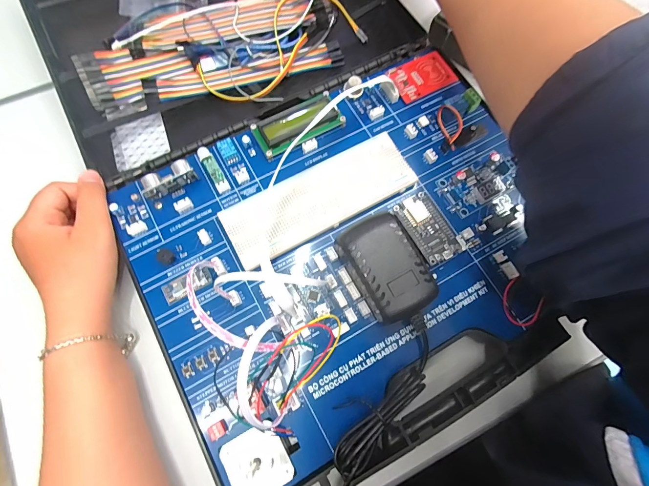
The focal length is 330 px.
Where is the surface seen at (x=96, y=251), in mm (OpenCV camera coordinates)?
(-176, 6, 251)

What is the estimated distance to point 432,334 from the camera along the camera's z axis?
256 millimetres

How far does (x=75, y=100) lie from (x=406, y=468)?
0.452 m

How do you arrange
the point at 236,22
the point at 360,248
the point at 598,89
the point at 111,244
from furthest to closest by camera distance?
the point at 236,22 → the point at 111,244 → the point at 360,248 → the point at 598,89

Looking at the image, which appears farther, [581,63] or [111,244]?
[111,244]

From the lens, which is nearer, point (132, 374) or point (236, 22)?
point (132, 374)

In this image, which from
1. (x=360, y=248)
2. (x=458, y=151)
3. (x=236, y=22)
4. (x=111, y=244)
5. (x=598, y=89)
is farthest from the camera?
(x=236, y=22)

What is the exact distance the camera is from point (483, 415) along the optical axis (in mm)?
274

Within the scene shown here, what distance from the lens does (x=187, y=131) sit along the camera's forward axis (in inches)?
13.32

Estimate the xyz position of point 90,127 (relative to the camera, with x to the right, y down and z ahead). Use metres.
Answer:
(-0.226, -0.111, 0.314)

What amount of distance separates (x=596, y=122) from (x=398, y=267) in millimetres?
134

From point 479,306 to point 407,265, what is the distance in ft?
0.259

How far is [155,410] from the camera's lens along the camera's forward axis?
0.269m

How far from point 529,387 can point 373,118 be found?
0.275 metres

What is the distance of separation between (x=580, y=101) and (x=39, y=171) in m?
0.515

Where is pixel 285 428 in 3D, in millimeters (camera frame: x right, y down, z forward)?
(-28, 134, 235)

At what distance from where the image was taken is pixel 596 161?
0.159 m

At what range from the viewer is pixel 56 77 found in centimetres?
31.7

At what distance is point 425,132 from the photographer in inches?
12.09

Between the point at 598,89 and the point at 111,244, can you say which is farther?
the point at 111,244

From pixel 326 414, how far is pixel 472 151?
25.7cm

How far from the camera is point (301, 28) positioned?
353 millimetres

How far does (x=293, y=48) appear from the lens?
0.344 metres
